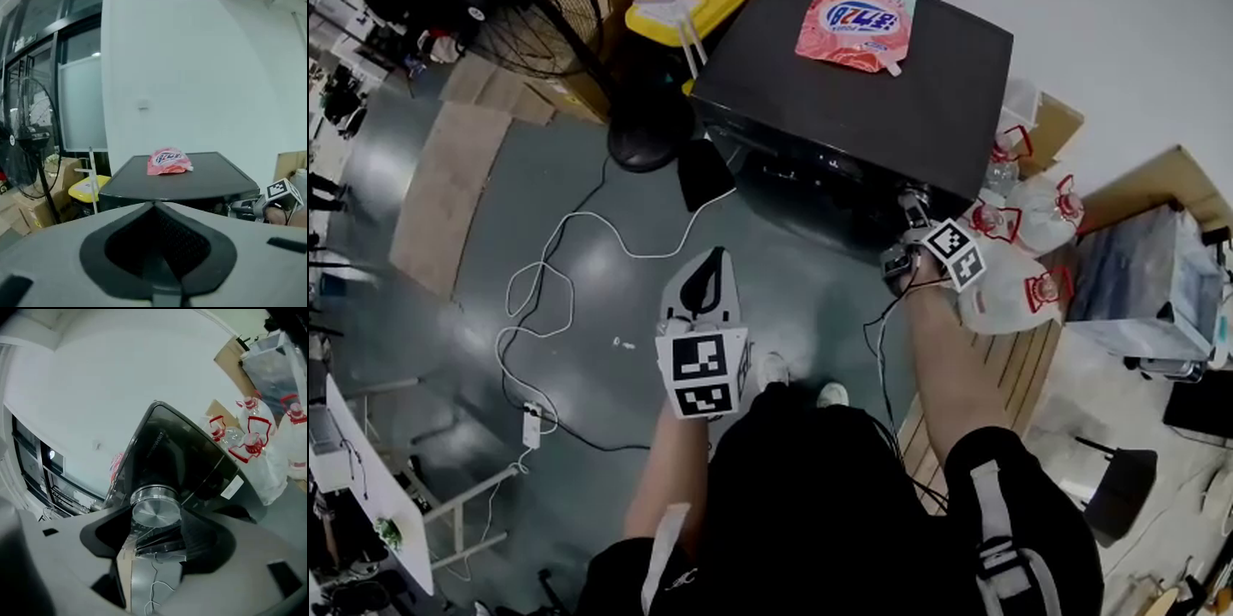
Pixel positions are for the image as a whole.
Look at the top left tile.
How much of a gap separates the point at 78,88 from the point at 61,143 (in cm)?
79.6

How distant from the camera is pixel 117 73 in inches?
39.60

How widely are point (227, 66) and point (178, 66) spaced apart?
0.444 m

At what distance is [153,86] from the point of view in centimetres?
100.9

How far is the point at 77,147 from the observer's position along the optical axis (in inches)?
65.00

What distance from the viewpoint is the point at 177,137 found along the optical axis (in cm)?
111.1

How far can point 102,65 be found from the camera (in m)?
0.980

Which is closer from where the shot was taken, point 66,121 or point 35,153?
point 35,153

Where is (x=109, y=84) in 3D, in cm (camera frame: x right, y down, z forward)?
(-39.8, -62.5, 102.7)

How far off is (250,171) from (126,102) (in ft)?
4.485

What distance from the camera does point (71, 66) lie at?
134.3 cm

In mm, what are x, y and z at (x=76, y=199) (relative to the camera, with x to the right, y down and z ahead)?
(-681, 422, 1032)

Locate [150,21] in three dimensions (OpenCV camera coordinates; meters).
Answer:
(-0.018, -1.196, 0.830)

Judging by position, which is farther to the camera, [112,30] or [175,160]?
[112,30]

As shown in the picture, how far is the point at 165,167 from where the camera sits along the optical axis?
1.992ft

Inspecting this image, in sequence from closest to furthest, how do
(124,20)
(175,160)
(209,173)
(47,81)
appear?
(209,173) → (175,160) → (124,20) → (47,81)

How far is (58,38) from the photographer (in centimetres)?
118.3

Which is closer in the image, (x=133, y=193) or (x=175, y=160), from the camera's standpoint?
(x=133, y=193)

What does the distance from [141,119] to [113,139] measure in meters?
0.323

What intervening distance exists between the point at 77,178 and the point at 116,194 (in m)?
1.200

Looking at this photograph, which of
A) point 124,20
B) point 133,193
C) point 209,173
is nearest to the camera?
point 133,193

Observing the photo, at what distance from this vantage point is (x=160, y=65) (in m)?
0.950

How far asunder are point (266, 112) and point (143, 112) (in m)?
1.164
